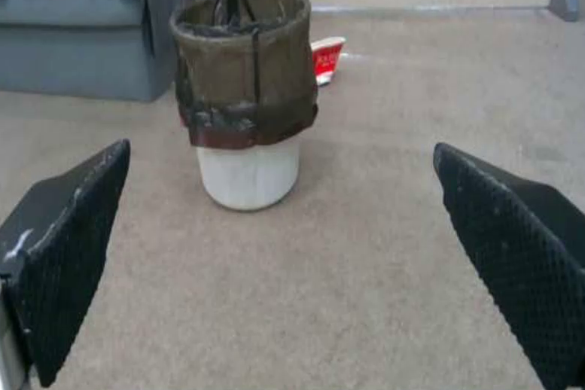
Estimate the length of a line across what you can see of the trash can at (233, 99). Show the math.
True size ≈ 23.2 cm
Edge pixels: (178, 105), (317, 92)
Size in the image = √((317 − 178)² + (105 − 92)²) = 140 px
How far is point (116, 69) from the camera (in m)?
1.013
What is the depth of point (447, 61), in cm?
106.8
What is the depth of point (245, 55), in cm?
52.8
